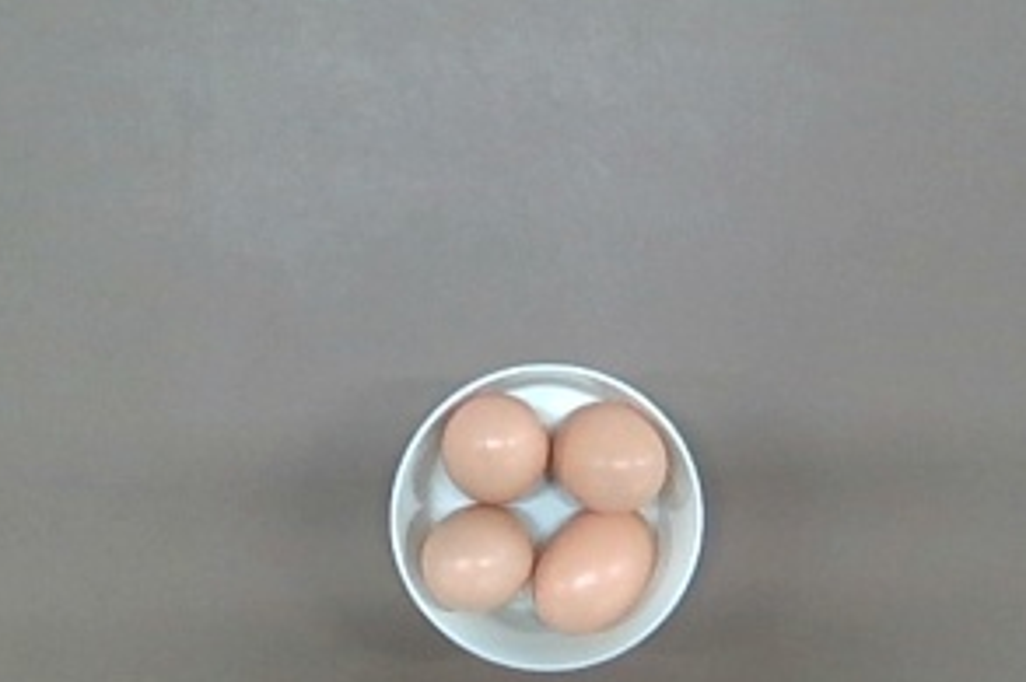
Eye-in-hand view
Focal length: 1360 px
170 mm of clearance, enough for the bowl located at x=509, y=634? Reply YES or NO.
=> YES
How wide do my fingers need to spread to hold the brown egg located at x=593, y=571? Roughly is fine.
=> roughly 45 mm
